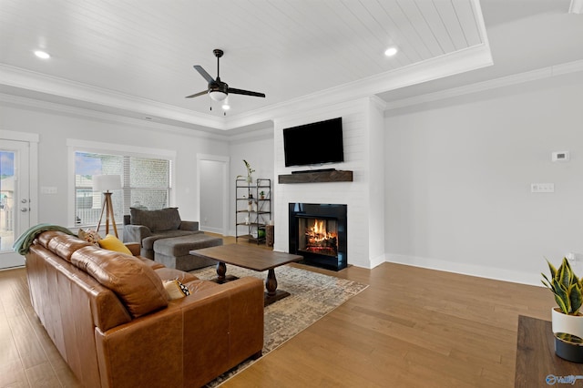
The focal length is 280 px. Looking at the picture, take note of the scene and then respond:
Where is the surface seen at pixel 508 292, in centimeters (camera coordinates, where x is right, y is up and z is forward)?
(262, -119, 343)

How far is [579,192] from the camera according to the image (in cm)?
343

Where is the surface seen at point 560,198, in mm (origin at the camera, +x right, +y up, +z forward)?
(3343, -51, 3533)

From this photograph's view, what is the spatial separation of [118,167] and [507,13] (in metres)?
6.33

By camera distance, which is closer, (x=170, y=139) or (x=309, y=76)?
(x=309, y=76)

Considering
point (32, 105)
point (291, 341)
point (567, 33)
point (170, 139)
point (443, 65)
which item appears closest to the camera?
point (291, 341)

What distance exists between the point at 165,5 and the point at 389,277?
13.5 ft

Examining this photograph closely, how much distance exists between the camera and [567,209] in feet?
11.5

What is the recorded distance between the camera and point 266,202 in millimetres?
6961

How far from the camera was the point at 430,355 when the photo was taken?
85.9 inches

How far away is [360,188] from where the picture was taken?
4.55m

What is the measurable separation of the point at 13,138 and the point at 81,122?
0.99 metres

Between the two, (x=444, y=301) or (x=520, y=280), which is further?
(x=520, y=280)

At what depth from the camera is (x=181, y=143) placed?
6.62 meters

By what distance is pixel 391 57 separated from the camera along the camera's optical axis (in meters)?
3.66

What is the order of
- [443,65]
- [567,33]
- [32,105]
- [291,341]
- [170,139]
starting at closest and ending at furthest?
[291,341] → [567,33] → [443,65] → [32,105] → [170,139]

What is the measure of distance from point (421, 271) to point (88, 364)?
4131 millimetres

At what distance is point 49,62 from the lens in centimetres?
371

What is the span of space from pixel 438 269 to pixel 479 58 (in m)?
2.96

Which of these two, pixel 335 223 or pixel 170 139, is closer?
pixel 335 223

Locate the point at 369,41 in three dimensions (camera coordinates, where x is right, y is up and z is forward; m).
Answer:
(0.89, 1.74, 3.24)

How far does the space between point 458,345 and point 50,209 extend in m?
6.08

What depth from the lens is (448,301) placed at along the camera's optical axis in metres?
3.18
